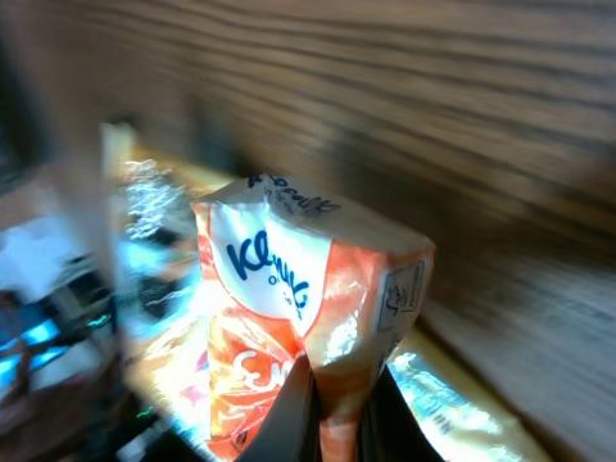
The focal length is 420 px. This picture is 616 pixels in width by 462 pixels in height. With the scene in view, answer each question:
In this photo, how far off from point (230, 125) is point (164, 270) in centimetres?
6.0

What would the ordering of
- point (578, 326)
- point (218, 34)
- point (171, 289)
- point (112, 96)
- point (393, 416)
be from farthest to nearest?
point (112, 96)
point (171, 289)
point (218, 34)
point (578, 326)
point (393, 416)

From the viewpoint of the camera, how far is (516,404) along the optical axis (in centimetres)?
11.1

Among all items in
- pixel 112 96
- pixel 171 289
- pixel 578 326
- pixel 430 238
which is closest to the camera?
pixel 578 326

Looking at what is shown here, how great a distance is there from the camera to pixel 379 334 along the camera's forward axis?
0.248ft

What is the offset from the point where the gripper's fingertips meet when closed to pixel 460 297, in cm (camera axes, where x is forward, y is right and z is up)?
(1.5, 3.4, 1.7)

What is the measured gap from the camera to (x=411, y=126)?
9.6 centimetres

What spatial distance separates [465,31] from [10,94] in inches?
17.63

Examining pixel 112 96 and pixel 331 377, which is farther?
pixel 112 96

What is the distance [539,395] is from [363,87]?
0.300 feet

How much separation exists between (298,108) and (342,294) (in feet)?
0.224

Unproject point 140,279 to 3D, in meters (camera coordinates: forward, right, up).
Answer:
(0.169, -0.065, -0.019)

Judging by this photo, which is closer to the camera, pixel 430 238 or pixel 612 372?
pixel 612 372

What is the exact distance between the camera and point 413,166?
10.1 cm

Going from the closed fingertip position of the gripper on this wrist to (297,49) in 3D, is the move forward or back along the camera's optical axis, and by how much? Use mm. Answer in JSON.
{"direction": "forward", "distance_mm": 18}

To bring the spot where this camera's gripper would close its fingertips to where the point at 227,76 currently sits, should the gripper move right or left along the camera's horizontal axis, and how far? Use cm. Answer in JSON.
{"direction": "left", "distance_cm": 3.4}

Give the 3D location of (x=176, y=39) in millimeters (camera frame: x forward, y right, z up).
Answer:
(159, -49, 72)

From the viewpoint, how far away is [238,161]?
0.167 meters

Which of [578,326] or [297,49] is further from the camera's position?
[297,49]

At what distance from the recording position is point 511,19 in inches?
2.73

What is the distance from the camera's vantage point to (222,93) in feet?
0.500

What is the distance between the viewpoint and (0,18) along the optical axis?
1.171ft

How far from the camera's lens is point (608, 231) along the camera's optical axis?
0.073m

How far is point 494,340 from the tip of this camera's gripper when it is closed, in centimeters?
4.5

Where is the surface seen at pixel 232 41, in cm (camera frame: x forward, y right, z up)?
(13.3, -2.4, 6.0)

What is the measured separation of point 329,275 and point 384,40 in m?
0.054
